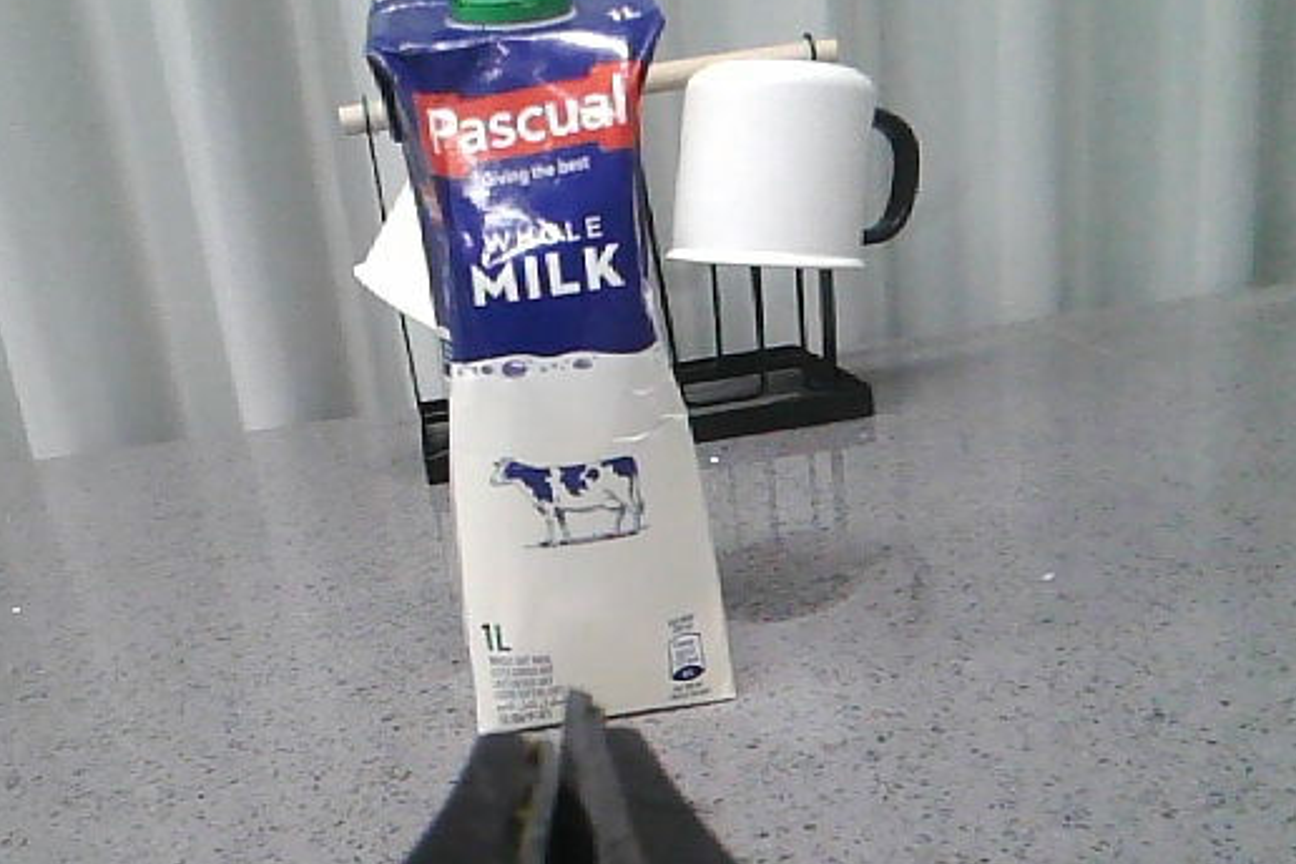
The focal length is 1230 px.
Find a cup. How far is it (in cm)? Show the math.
Position in the image: (772, 129)
Endpoints: (790, 265), (802, 62)
Span in the image = √((802 − 790)² + (265 − 62)²) = 203 px
Real span ≈ 8.5 cm
Distance from the camera = focal length × real span ÷ span in the image = 1230 × 8.5 ÷ 203 = 51.5 cm
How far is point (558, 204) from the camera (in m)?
0.294
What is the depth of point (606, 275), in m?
0.298
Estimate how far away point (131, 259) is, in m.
0.738
